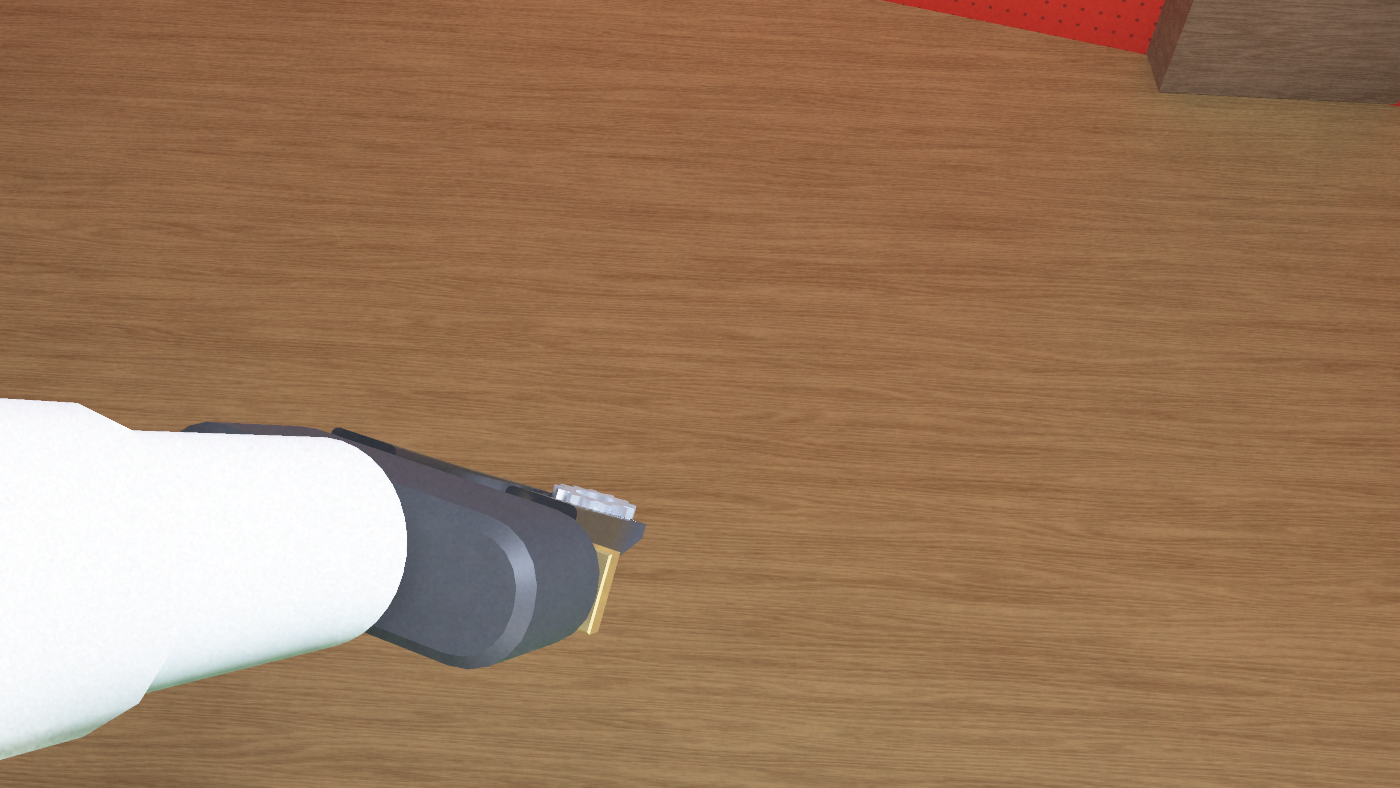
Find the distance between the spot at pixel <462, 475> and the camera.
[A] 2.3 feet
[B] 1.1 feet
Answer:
B
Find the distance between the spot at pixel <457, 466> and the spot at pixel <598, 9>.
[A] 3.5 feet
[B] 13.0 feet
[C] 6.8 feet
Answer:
C
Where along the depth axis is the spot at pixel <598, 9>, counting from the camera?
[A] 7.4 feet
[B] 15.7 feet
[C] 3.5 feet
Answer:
A
